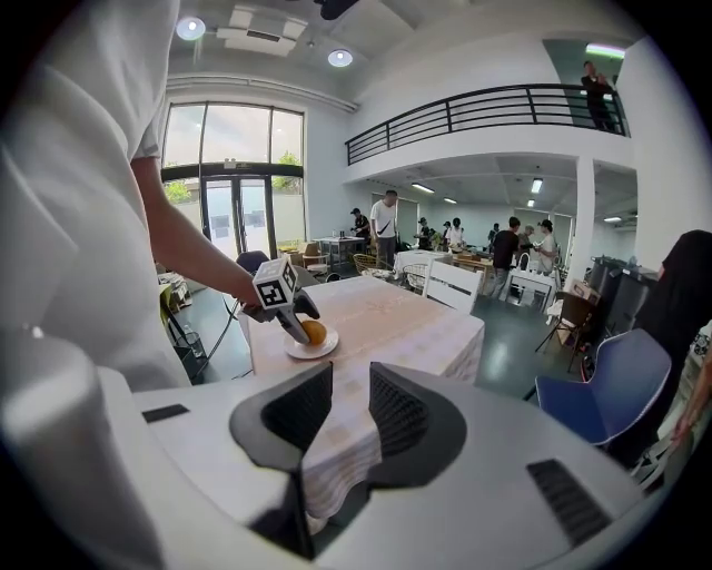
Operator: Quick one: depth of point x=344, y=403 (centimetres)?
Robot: 27.8 cm
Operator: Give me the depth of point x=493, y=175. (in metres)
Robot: 2.743 m
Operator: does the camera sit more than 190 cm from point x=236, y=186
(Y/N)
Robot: Y
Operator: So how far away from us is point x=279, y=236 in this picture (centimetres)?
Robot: 411.0 cm
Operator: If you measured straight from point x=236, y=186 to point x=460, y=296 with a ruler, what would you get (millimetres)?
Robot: 4625 mm
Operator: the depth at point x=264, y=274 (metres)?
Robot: 0.313 m
